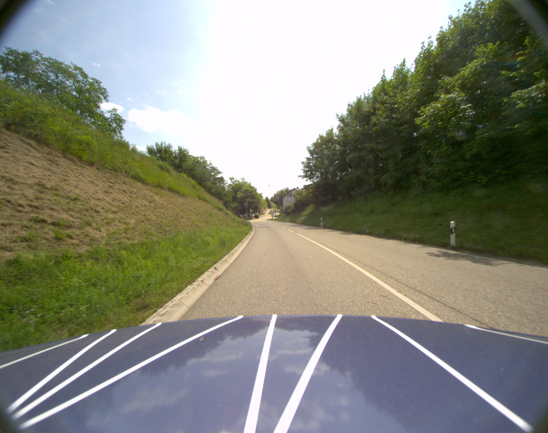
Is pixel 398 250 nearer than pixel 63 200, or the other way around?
pixel 63 200

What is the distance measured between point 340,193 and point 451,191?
15.6 m

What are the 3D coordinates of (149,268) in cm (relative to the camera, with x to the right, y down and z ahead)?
(-304, 120, 465)

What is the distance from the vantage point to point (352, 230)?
53.0ft

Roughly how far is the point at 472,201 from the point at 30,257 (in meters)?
14.6

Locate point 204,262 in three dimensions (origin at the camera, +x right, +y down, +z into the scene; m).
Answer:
(-2.14, 1.34, 5.86)

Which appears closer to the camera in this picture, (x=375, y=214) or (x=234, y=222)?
(x=375, y=214)

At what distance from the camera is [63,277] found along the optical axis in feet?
10.1

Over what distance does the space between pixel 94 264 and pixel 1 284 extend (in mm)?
1272

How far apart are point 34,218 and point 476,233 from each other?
1350cm

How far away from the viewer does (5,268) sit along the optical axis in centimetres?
271

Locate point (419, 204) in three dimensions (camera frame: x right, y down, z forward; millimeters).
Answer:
(8896, -849, 11825)

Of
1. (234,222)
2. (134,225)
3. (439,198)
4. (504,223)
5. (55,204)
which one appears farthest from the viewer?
(234,222)

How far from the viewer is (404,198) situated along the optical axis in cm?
1401

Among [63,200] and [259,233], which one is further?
[259,233]

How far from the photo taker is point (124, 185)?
8267mm

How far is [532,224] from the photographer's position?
6.62 metres

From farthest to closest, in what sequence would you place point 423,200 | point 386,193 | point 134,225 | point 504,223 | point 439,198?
point 386,193, point 423,200, point 439,198, point 504,223, point 134,225

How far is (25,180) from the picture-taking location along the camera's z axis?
4334 millimetres

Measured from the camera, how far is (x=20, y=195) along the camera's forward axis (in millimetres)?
3924

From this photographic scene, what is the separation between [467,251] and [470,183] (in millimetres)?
4092

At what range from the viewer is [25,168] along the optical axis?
15.1ft

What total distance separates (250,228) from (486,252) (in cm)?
1668
